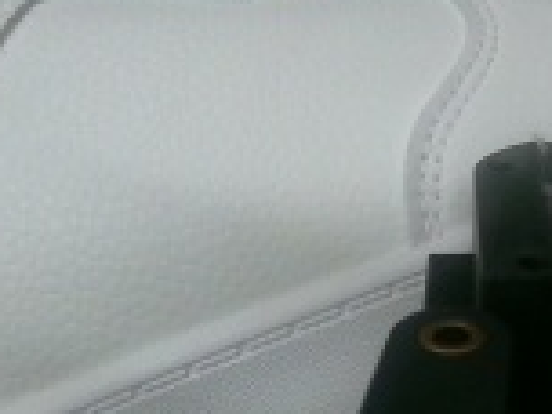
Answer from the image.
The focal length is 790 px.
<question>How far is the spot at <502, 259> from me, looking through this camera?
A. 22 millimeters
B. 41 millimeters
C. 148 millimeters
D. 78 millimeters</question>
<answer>D. 78 millimeters</answer>
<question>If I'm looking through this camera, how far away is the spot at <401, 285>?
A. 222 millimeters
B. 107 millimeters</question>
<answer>B. 107 millimeters</answer>
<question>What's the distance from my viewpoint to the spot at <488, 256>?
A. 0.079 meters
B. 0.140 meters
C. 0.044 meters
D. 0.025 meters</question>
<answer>A. 0.079 meters</answer>
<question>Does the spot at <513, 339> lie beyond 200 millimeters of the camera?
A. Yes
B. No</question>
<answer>B. No</answer>
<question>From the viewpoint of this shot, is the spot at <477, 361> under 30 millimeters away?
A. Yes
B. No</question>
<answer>B. No</answer>
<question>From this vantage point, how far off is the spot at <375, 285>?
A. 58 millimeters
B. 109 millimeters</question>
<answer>B. 109 millimeters</answer>
